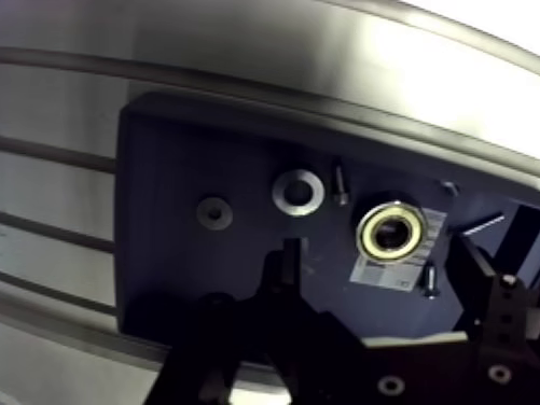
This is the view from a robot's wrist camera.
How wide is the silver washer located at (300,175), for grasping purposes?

0.9 inches

